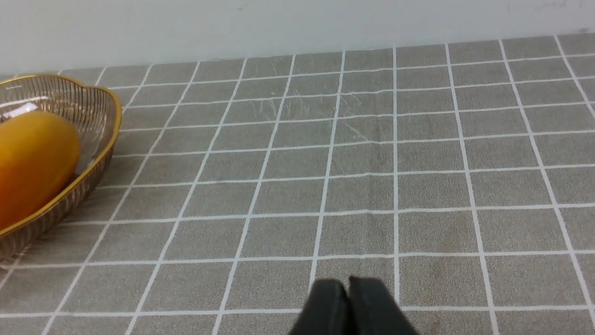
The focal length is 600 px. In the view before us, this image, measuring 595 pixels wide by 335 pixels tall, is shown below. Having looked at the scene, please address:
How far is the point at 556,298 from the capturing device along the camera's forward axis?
302 millimetres

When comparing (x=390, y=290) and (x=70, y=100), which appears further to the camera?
(x=70, y=100)

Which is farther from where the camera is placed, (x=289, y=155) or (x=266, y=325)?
(x=289, y=155)

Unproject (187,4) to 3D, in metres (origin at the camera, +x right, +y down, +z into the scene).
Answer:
(-0.102, -0.151, 0.566)

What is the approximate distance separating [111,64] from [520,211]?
1.419 ft

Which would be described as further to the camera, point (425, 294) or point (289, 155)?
point (289, 155)

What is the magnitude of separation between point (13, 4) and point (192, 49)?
0.563 ft

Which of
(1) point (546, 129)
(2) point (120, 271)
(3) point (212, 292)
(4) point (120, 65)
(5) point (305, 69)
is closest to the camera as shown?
(3) point (212, 292)

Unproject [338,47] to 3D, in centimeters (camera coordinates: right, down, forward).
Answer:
(3.9, -11.5, 57.4)

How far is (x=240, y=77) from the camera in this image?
55.6 centimetres

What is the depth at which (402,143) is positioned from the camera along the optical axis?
432mm

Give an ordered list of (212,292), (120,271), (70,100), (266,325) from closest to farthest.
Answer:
(266,325) → (212,292) → (120,271) → (70,100)

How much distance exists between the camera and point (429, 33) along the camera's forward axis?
55.2cm

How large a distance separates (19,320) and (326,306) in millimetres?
298

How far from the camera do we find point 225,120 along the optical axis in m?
0.495

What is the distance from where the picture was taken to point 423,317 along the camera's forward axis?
30.4 cm

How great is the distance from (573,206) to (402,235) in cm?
10.5

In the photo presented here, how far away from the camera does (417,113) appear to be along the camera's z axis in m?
0.464

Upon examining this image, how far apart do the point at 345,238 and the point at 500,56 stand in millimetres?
260

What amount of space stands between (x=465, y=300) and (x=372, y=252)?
0.061m

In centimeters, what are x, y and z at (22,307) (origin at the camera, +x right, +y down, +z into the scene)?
(-15.6, 7.9, 35.2)

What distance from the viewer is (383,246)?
351 millimetres

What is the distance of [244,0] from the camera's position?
0.556 meters
